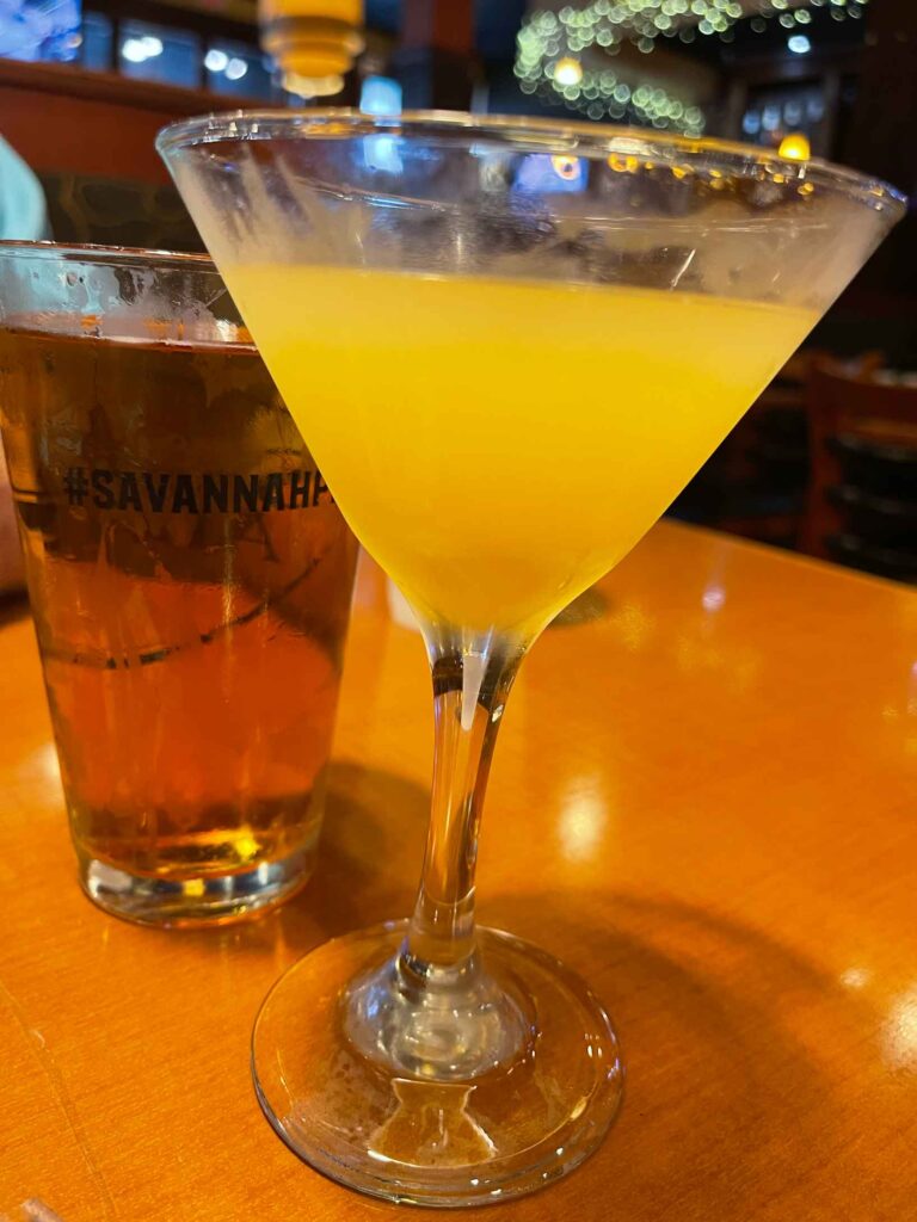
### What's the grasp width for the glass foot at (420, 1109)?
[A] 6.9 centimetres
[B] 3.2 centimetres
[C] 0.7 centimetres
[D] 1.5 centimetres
A

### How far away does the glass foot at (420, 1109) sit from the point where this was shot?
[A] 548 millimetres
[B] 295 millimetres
B

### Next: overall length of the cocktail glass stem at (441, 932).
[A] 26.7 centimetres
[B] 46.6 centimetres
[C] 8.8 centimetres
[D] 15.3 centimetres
C

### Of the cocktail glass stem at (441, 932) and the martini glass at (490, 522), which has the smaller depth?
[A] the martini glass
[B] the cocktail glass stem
A

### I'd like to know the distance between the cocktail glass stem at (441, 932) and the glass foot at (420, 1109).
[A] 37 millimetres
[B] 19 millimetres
A

